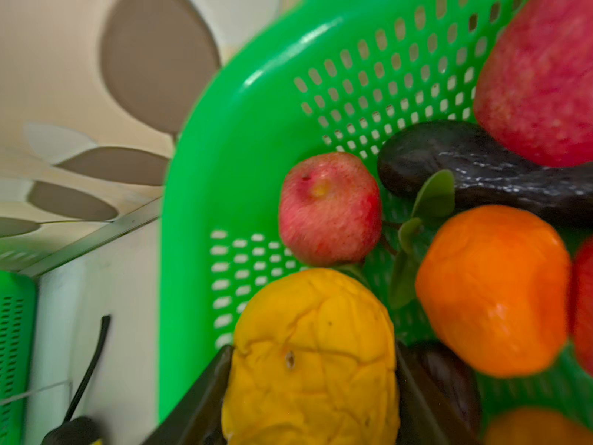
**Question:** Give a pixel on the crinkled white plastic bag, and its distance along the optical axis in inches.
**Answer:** Not found

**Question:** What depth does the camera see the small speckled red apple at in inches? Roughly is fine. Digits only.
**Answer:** 5

